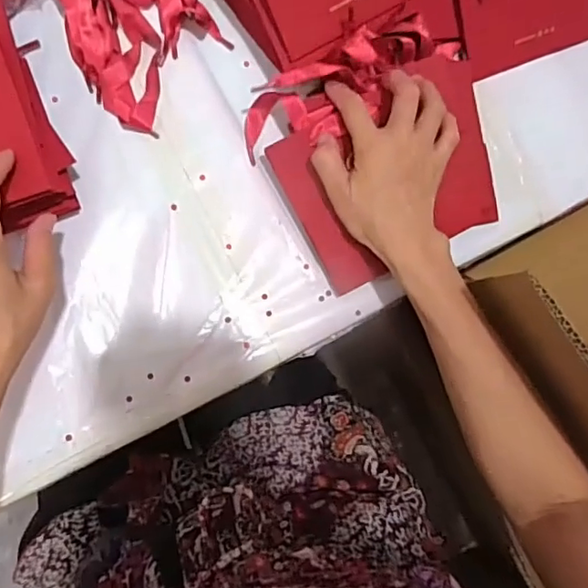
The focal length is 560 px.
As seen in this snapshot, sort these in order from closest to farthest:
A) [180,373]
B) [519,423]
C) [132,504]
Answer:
[519,423] → [180,373] → [132,504]

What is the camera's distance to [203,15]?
481 millimetres

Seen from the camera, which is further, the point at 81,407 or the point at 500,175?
the point at 500,175

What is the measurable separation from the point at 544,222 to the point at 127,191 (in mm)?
377

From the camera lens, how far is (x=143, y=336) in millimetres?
460

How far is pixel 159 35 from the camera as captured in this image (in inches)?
18.70

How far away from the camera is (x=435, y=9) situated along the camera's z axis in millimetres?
492

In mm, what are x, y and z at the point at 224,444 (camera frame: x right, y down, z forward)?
(-69, 146, 562)

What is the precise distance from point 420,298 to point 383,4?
24.5cm

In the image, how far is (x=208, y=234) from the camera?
1.547ft

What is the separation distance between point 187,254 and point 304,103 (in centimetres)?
16.4

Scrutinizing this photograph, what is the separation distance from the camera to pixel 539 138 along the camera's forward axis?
536mm

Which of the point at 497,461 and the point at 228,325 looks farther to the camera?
the point at 228,325

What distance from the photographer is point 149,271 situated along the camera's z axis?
46.3 centimetres

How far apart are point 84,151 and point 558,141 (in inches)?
17.09

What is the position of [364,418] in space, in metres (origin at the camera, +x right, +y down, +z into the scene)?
(0.070, 0.124, 0.583)

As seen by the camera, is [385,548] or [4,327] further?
[385,548]

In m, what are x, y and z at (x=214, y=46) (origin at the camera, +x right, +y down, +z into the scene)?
(-0.071, -0.223, 0.487)

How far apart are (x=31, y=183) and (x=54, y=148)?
0.051 m

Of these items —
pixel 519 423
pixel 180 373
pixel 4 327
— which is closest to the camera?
pixel 4 327

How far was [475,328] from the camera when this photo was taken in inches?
16.85

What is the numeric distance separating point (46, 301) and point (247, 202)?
0.624ft

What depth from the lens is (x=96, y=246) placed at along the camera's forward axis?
0.456 m
